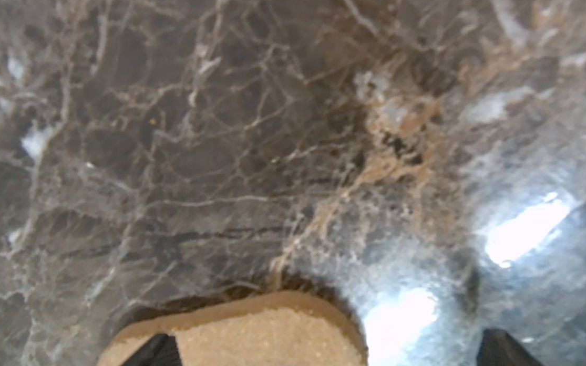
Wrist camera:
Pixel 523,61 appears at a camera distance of 74mm.
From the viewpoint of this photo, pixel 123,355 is 122mm away.
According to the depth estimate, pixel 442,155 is 86mm from the camera.
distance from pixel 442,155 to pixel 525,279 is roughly 42mm
